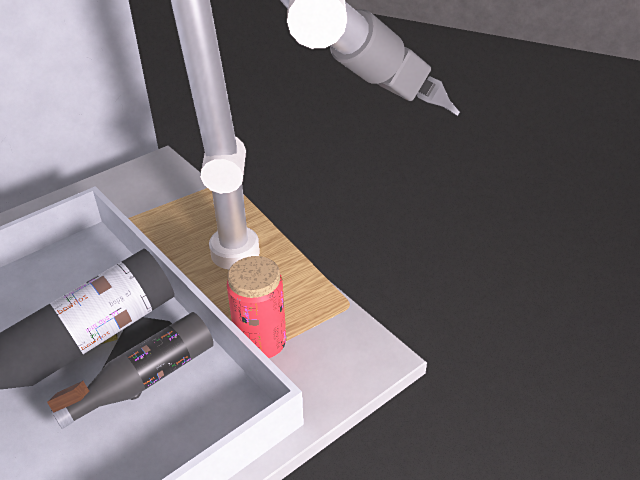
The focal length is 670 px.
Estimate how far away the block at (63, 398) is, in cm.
81.4
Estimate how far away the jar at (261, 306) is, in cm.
94.8
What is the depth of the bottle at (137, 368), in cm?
87.6
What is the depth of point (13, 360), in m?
0.901
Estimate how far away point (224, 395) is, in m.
0.958
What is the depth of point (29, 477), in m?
0.865
